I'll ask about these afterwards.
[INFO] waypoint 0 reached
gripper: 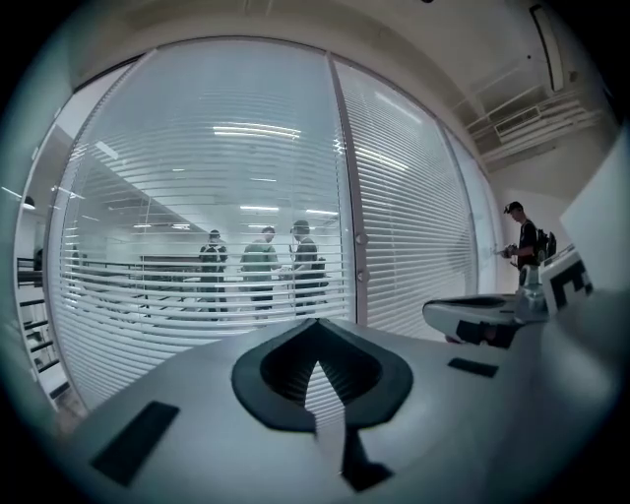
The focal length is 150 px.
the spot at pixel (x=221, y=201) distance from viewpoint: 29.5 centimetres.
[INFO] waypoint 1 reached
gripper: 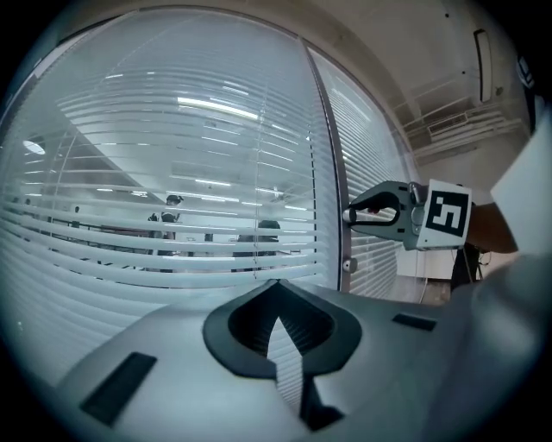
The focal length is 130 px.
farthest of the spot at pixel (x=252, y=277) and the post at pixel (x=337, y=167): The post at pixel (x=337, y=167).
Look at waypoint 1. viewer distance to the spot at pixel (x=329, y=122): 27.1 centimetres.
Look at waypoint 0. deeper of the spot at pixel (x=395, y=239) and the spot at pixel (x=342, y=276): The spot at pixel (x=395, y=239).
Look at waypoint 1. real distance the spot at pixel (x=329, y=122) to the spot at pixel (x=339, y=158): 11.0 centimetres.
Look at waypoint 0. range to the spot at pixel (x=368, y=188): 41.9 centimetres.
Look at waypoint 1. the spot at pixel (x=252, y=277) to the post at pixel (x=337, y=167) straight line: 26.6 centimetres.
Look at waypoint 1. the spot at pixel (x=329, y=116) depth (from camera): 27.7 centimetres.
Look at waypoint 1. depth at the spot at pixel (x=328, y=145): 26.2 centimetres.
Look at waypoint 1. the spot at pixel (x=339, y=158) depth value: 26.2 centimetres.
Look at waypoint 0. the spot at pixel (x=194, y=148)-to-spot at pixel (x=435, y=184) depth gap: 30.9 centimetres.
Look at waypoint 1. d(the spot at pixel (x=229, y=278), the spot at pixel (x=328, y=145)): 32.0 centimetres.
